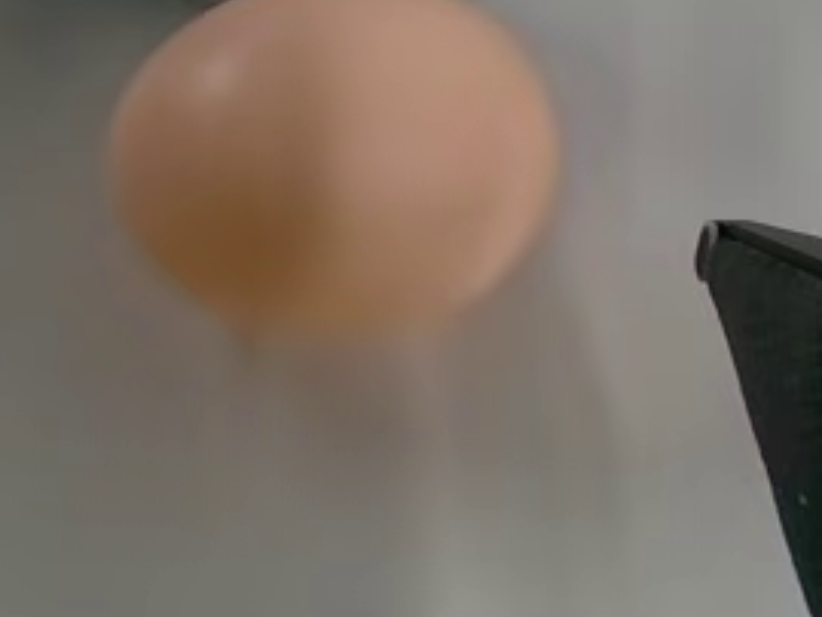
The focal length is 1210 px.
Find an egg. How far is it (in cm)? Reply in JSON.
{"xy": [331, 163], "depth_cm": 13.3}
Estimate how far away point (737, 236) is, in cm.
10.1
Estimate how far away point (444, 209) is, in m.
0.138
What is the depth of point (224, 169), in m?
0.135
